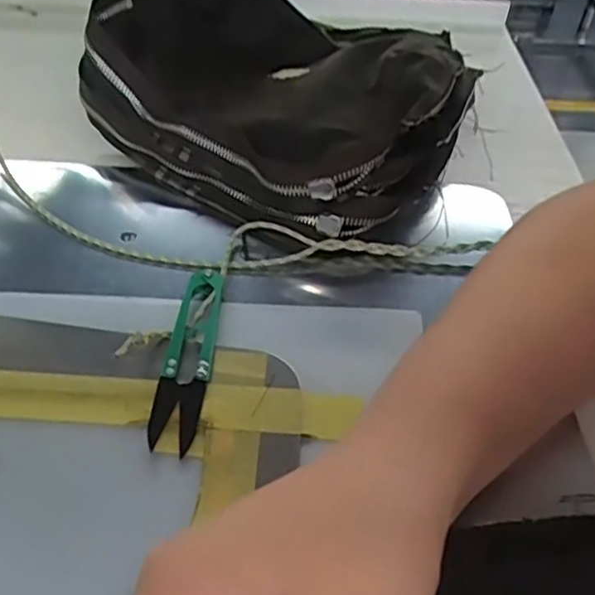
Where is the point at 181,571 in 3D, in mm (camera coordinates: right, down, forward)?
(-29, 68, 159)

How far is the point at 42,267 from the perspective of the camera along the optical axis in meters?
0.35

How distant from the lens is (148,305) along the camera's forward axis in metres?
0.34

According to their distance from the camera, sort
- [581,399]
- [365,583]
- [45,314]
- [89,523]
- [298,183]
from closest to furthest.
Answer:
1. [365,583]
2. [89,523]
3. [581,399]
4. [45,314]
5. [298,183]

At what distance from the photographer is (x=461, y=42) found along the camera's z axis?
619 millimetres

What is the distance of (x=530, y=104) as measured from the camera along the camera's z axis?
1.742ft

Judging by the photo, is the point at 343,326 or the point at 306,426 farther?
the point at 343,326

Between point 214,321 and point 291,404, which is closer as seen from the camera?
point 291,404

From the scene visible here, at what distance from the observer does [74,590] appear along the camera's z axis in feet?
0.74

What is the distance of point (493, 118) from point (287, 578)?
0.48 meters

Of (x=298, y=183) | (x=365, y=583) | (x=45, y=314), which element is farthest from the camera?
(x=298, y=183)

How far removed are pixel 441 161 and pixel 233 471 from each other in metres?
0.22

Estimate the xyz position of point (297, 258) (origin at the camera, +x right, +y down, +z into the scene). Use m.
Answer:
(0.000, -0.021, 0.362)

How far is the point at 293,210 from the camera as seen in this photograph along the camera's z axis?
369mm

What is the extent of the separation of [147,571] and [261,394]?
134mm

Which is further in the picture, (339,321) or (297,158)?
(297,158)

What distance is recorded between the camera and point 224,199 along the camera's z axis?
39.8 centimetres

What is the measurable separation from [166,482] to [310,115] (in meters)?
0.23

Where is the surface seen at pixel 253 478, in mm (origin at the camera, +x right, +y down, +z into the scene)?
(-18, 74, 262)

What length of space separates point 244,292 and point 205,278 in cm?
2.4

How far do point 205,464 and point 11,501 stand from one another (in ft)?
0.25

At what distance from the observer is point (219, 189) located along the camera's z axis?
1.310 ft

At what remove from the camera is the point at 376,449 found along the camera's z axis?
18.6 centimetres
